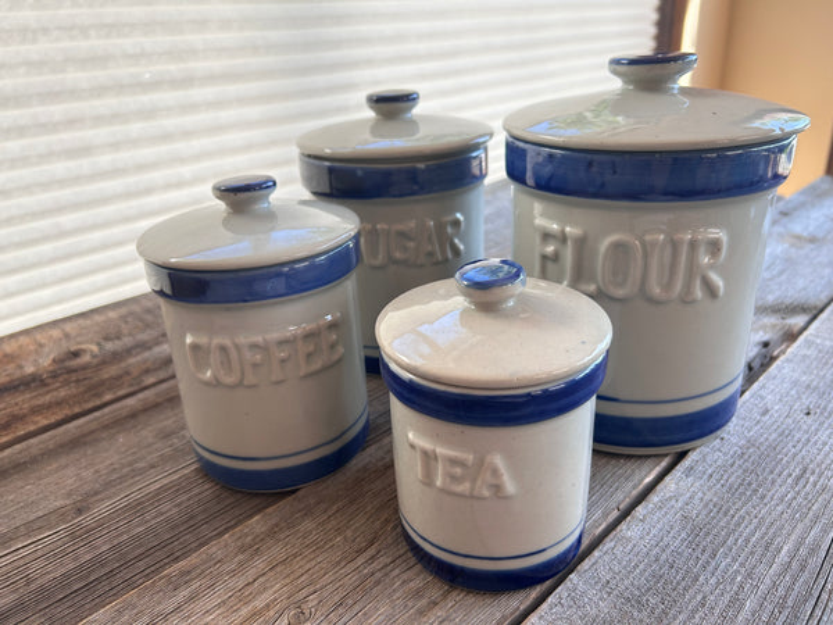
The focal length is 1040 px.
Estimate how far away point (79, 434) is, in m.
0.675
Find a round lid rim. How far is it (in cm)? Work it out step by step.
Position in the image: (650, 143)
Opposite edges: (503, 124), (808, 124)
Span in the image = 808 - 503 = 305 px
Real span ~ 16.4 cm
Distance = focal length * real span / span in the image = 1040 * 16.4 / 305 = 55.9 cm
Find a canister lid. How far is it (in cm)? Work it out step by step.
Position in the image: (654, 114)
Opposite edges: (504, 120), (807, 117)
Span in the image = sqrt((807 - 504)**2 + (120 - 117)**2) = 303 px
Real span ~ 16.7 cm
Distance = focal length * real span / span in the image = 1040 * 16.7 / 303 = 57.3 cm
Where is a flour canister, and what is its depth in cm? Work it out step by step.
Position in the image: (654, 236)
Opposite edges: (635, 59), (676, 447)
Span in the image = sqrt((676 - 635)**2 + (447 - 59)**2) = 390 px
Real span ~ 21.9 cm
Distance = focal length * real span / span in the image = 1040 * 21.9 / 390 = 58.4 cm
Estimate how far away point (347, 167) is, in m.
0.661
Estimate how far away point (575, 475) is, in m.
0.531
